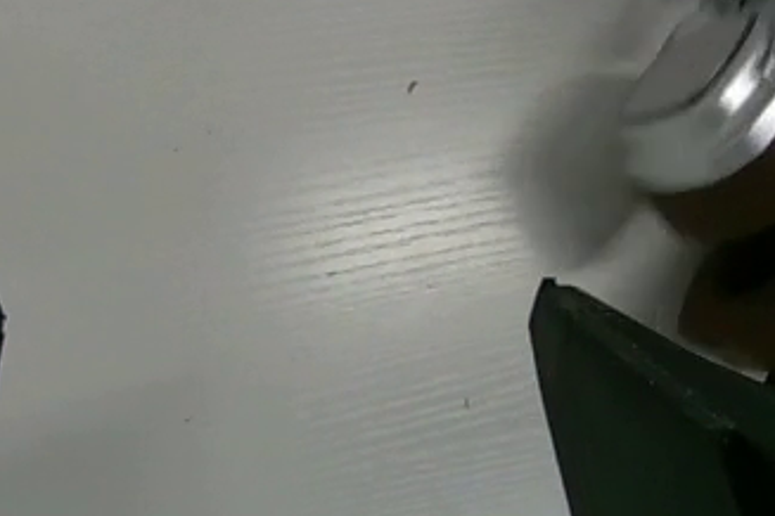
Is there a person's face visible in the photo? No, there is no face visible in the photo.
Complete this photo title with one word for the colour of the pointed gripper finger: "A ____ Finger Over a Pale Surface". Black
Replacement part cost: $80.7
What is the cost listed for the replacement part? The replacement part is listed at $80.7.
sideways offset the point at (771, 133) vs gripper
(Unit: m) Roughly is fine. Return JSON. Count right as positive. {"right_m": 0.15}
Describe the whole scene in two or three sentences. A pale, whitish surface with fine grain lines fills most of the view, with a bright patch of reflected light near the middle and a few small dark specks. At the upper right is a partly visible, shiny silver object with dark brown parts. A dark, pointed gripper finger reaches in from the lower right.
